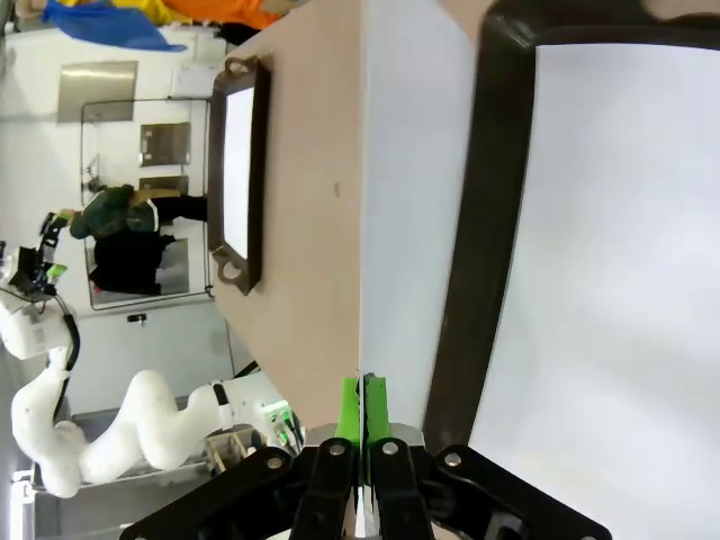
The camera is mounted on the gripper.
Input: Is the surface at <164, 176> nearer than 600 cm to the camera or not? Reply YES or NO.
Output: YES
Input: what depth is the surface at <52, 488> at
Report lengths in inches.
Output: roughly 27.1 in
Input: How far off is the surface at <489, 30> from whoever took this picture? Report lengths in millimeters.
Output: roughly 206 mm
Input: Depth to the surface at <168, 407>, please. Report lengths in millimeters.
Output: roughly 815 mm
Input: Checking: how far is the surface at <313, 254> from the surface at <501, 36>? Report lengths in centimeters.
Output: roughly 34.1 cm
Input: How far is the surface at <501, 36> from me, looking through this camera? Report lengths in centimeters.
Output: roughly 20.6 cm
